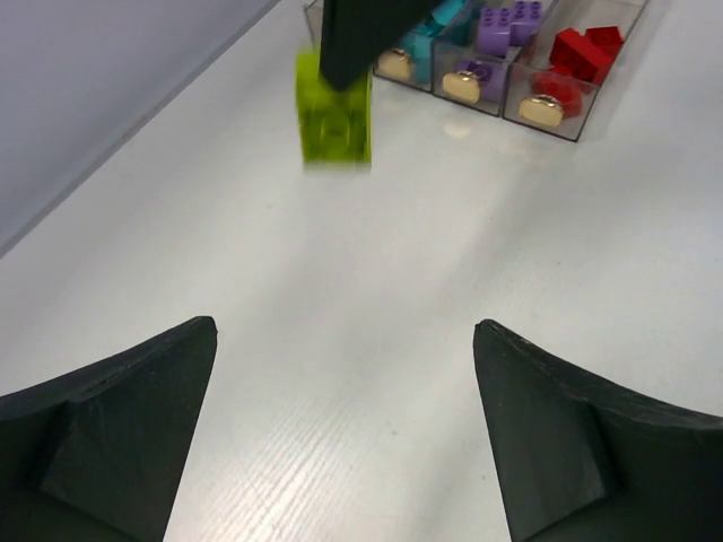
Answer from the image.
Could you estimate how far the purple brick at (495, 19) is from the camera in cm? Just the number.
45.9
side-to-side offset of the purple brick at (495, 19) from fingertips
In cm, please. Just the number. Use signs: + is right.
14.9
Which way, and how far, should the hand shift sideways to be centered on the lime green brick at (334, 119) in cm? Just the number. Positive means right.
-0.4
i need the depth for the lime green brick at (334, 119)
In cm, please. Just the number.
17.8
